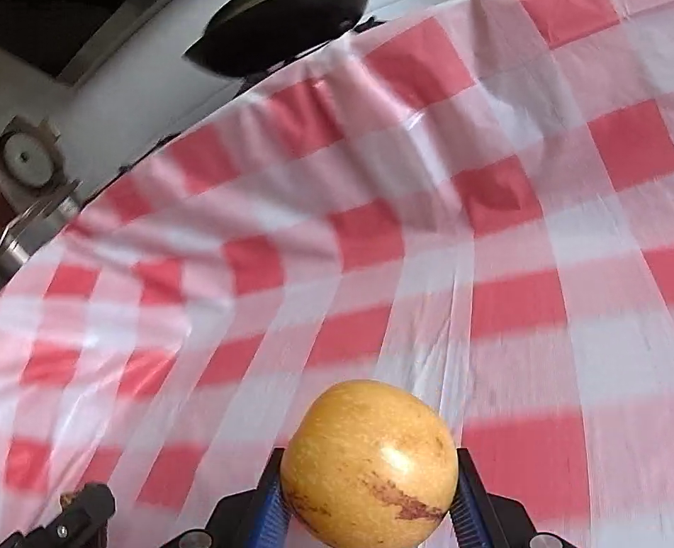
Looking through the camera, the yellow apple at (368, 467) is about 8.8 centimeters away.
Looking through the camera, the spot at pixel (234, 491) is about 21.8 centimeters away.
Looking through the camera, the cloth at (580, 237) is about 25.6 centimeters away.
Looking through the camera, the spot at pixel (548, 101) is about 25.1 centimeters away.
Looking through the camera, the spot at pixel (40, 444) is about 31.4 centimeters away.
